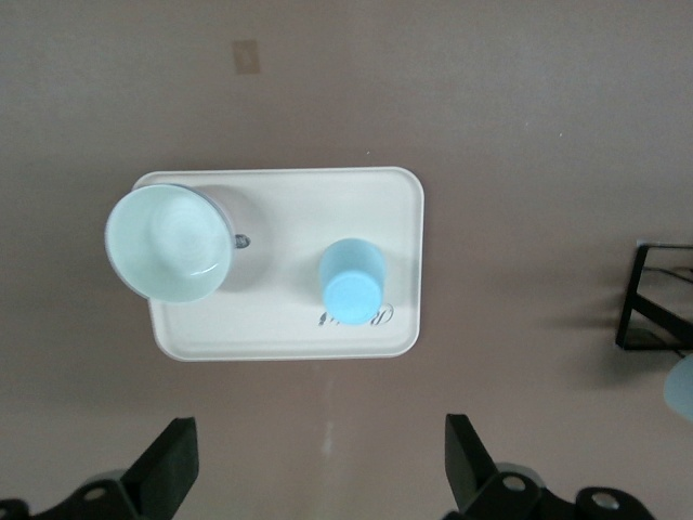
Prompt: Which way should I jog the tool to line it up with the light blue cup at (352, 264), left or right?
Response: Right

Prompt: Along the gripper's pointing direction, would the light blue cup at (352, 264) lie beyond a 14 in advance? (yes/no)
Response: No

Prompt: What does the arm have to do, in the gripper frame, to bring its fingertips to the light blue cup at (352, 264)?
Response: 0.5 in to the right / 1.6 in up / 9.5 in forward

